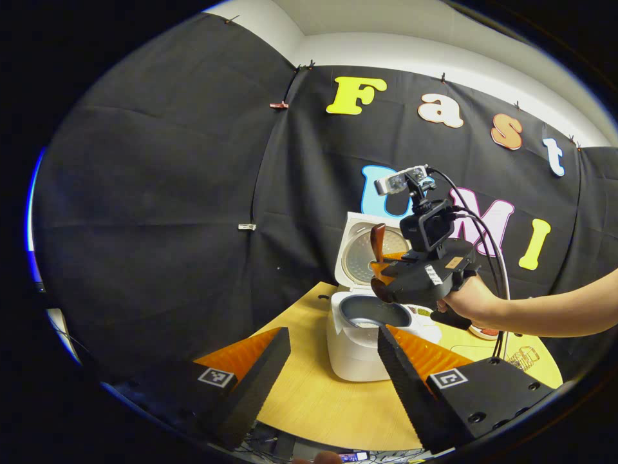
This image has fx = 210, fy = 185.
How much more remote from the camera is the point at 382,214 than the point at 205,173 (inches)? 6.6 in, approximately.
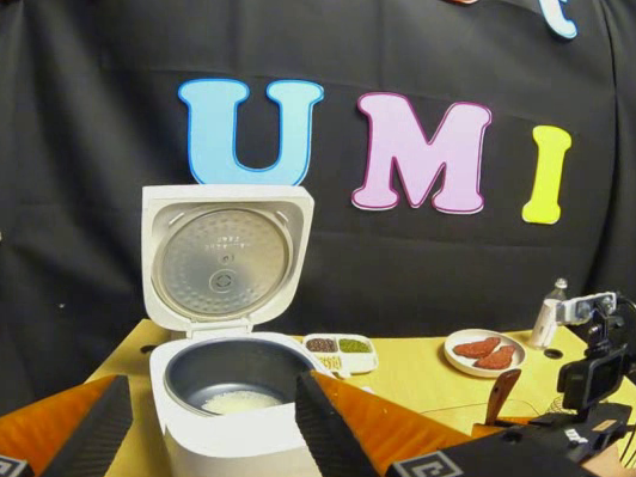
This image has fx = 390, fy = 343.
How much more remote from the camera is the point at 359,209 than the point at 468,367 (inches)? 5.8 in, approximately.
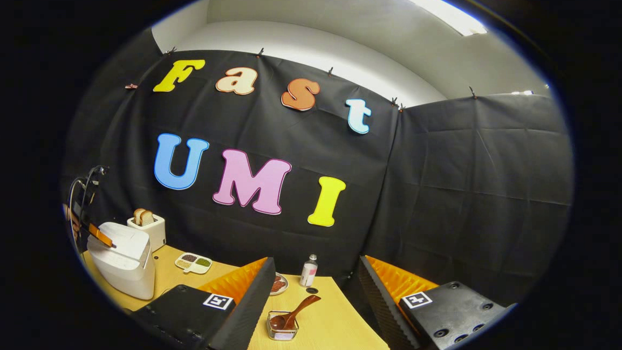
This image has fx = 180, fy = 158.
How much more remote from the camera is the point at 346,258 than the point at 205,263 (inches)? 14.2 in, approximately.
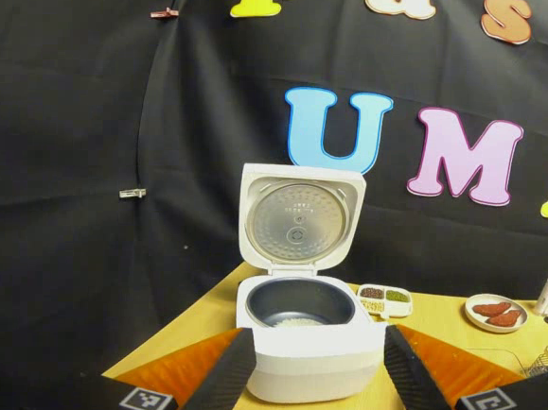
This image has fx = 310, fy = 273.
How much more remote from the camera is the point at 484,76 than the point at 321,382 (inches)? 12.3 in, approximately.
